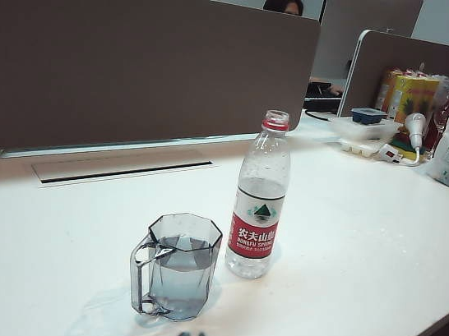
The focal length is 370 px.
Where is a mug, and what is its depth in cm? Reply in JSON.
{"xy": [174, 266], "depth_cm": 39.4}
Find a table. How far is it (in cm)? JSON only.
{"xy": [354, 247], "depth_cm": 64.4}
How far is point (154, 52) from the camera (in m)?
0.831
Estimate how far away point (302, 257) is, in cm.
59.4
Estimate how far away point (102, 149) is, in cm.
89.2
